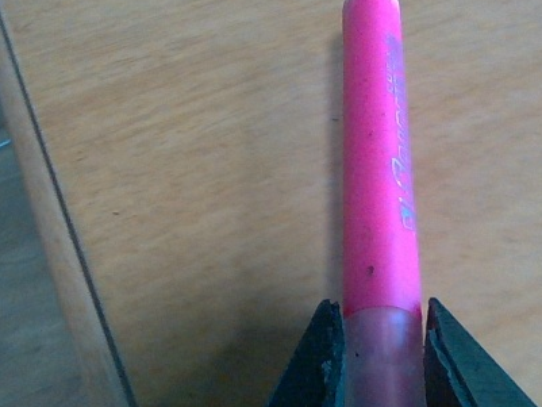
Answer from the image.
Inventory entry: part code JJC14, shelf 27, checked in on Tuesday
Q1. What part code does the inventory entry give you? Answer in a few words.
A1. Part code JJC14

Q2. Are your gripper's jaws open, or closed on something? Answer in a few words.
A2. Closed on something

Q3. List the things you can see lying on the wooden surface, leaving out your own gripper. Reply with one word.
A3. Pen

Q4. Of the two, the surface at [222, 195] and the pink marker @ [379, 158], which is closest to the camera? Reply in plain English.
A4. Closer: the pink marker @ [379, 158]

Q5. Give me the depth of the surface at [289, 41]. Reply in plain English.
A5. Depth: 18.3 cm.

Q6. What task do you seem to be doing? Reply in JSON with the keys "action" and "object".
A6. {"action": "grasping", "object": "pink pen or marker"}

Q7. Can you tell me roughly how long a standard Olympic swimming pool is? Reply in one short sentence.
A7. An Olympic swimming pool is 50 metres long.

